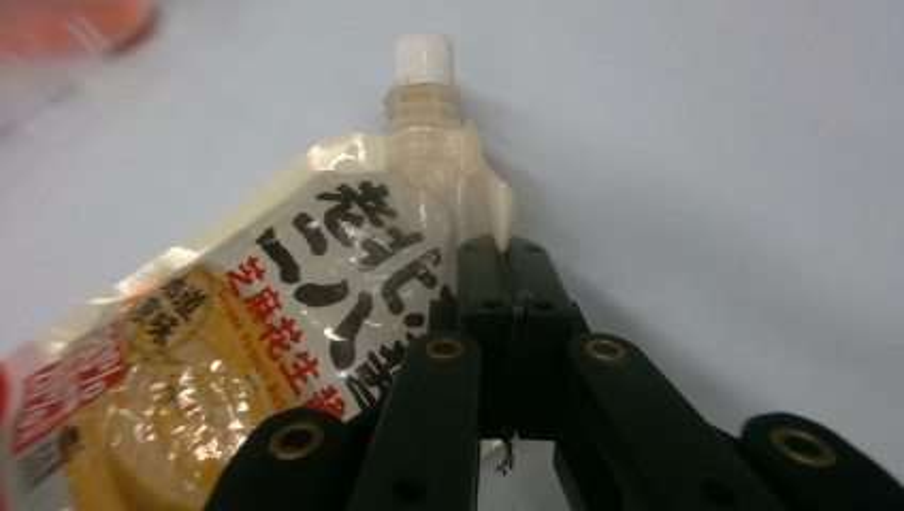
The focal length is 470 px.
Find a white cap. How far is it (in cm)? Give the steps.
Pixel: (425, 58)
Edge pixels: (395, 59), (453, 59)
Size in pixels = 453 - 395 = 58 px
True size ≈ 1.6 cm
Depth = focal length × true size / size in pixels = 470 × 1.6 / 58 = 13.0 cm
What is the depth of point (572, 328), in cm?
7.7
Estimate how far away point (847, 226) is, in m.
0.129
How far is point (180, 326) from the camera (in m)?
0.114
